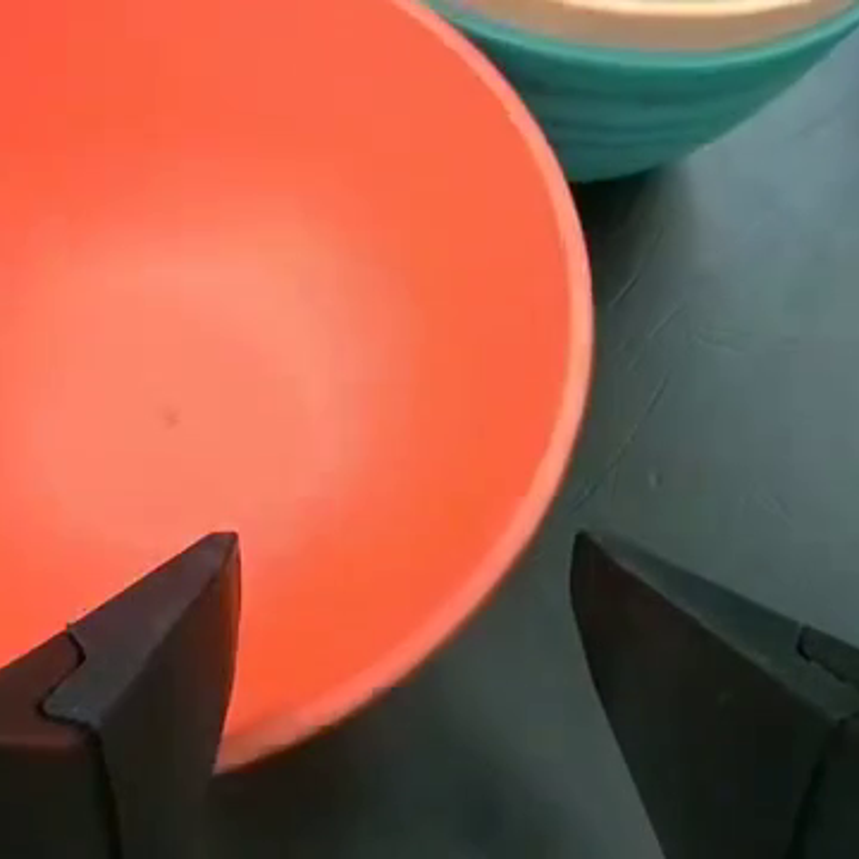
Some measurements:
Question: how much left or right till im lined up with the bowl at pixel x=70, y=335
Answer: left 72 mm

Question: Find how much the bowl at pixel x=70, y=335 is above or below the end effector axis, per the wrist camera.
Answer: up 18 mm

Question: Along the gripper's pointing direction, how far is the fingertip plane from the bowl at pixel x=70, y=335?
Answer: ~75 mm

